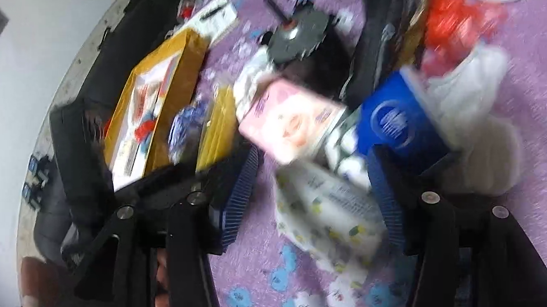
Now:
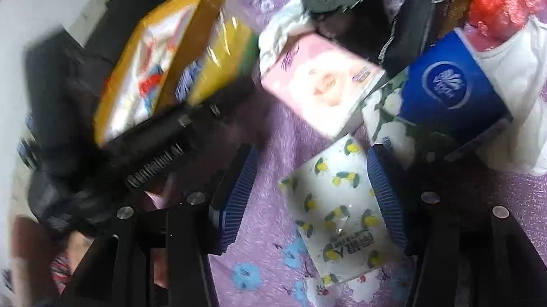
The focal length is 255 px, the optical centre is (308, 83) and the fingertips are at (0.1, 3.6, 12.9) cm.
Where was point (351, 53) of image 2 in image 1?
[315, 94]
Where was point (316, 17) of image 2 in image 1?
[279, 66]
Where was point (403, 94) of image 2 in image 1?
[357, 134]
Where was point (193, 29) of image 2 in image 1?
[179, 77]
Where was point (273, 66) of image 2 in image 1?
[247, 113]
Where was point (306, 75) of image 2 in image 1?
[276, 119]
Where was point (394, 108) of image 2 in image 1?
[349, 147]
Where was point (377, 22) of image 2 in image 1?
[332, 66]
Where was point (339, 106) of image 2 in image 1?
[305, 145]
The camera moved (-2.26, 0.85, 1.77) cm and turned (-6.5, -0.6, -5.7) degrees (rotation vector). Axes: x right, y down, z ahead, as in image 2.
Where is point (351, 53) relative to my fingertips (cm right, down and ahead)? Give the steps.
In image 1: (315, 94)
Lens distortion: small
With the camera's turn undone = (315, 94) rotated by (6.5, 0.6, 5.7) degrees = (318, 66)
Shift in x = 318 - 351 = -33 px
Pixels from centre = 318 - 308 = 10 px
Depth = (focal length * move right - pixels from centre * move ahead) / shift = (255 * (-2.26) - 10 * 1.77) / (-33) = (-576.3 - 17.7) / (-33) = -594 / (-33) = 18.0 cm
Right of the camera = (x - centre x) * depth / focal length = (351 - 308) * 18.0 / 255 = 3.0 cm
Down from the camera = (y - centre y) * depth / focal length = (53 - 83) * 18.0 / 255 = -2.1 cm
Offset = (right, down, depth) - fingertips = (3.0, -2.1, 18.0) - (0.1, 3.6, 12.9) = (2.9, -5.7, 5.1) cm
If I closed now, would that point be between the fingertips? no
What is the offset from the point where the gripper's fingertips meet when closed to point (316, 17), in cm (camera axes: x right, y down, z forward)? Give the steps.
In image 1: (279, 66)
Lens distortion: small
With the camera's turn undone = (279, 66) rotated by (6.5, 0.6, 5.7) degrees = (285, 34)
Shift in x = 285 - 316 = -31 px
Pixels from centre = 285 - 308 = -23 px
Depth = (focal length * move right - pixels from centre * move ahead) / shift = (255 * (-2.26) - (-23) * 1.77) / (-31) = (-576.3 - (-40.71)) / (-31) = -535.59 / (-31) = 17.3 cm
Right of the camera = (x - centre x) * depth / focal length = (316 - 308) * 17.3 / 255 = 0.5 cm
Down from the camera = (y - centre y) * depth / focal length = (17 - 83) * 17.3 / 255 = -4.5 cm
Offset = (right, down, depth) - fingertips = (0.5, -4.5, 17.3) - (0.1, 3.6, 12.9) = (0.4, -8.1, 4.4) cm
If I closed now, would that point be between the fingertips? no
